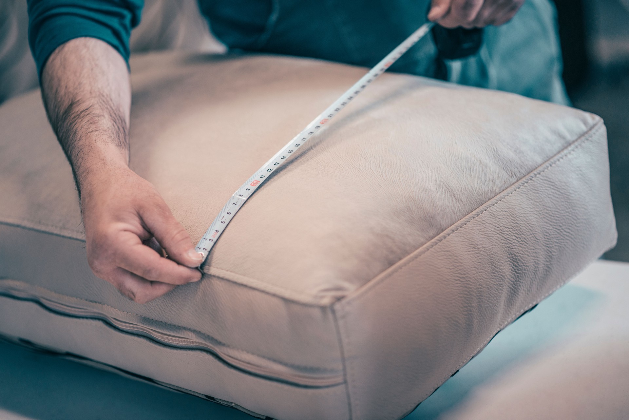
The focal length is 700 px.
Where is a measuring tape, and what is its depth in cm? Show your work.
Pixel: (300, 141)
Edges: (195, 248), (431, 22)
Span in pixels = sqrt((431 - 195)^2 + (248 - 22)^2) = 327 px
True span: about 34.0 cm
Distance = focal length * true span / span in pixels = 700 * 34.0 / 327 = 72.8 cm
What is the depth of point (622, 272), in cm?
93.2
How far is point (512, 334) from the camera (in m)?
0.83
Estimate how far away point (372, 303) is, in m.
0.60
